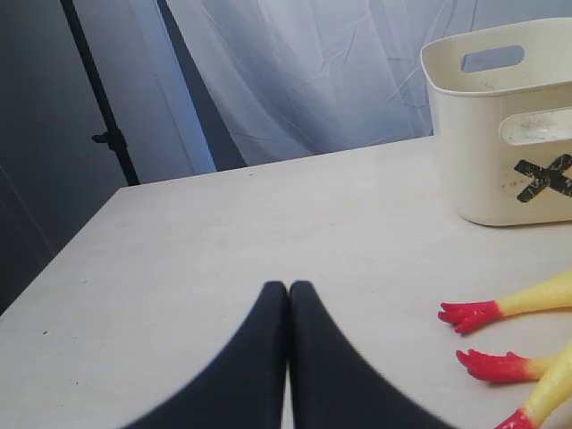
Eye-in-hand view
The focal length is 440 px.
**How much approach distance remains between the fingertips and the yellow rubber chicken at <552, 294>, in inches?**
7.3

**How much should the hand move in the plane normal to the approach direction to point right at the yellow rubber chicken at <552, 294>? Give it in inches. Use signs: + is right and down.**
7.8, 4.5

